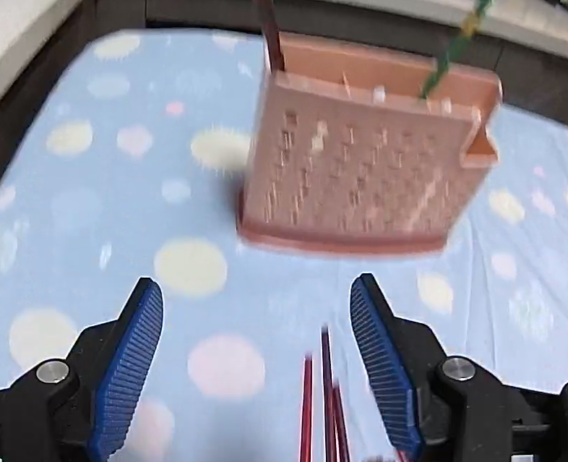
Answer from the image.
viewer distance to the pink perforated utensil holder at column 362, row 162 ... 29 cm.
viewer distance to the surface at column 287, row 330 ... 31 cm.
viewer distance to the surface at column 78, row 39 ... 59 cm.
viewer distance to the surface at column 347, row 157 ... 28 cm.
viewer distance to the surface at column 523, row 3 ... 88 cm.
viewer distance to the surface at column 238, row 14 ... 72 cm.
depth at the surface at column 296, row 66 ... 30 cm.
